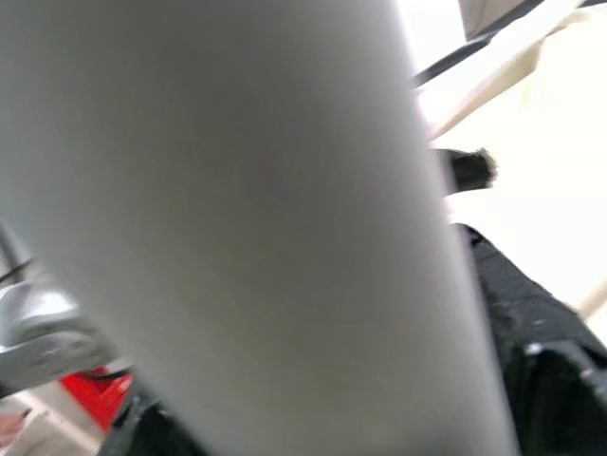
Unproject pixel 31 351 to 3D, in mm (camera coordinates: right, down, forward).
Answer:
(-163, 77, 230)

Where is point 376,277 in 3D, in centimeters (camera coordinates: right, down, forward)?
(1.0, 0.8, 5.4)

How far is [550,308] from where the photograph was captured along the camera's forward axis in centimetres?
6.1

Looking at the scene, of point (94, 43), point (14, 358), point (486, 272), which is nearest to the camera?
point (94, 43)

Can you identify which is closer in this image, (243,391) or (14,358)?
(243,391)

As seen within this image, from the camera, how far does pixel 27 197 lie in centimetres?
5.0

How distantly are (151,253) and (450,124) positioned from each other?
0.360m

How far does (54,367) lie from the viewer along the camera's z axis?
238 mm

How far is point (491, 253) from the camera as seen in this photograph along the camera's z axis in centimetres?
7.3

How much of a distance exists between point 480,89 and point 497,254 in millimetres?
376

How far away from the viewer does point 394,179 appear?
53 millimetres

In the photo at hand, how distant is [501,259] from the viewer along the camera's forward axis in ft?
0.232

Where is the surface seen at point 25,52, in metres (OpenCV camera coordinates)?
(-0.031, -0.019, 0.042)

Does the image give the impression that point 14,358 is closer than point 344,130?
No

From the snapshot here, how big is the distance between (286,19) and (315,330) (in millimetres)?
40

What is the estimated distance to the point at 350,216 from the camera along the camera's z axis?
0.051 metres

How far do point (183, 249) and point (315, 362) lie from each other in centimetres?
2.6

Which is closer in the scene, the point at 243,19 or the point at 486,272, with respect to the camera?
the point at 243,19

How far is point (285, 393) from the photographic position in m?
0.061

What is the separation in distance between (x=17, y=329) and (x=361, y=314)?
0.817 feet

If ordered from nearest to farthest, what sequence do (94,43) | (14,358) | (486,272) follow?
(94,43) → (486,272) → (14,358)

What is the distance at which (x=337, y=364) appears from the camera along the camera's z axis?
0.059 meters
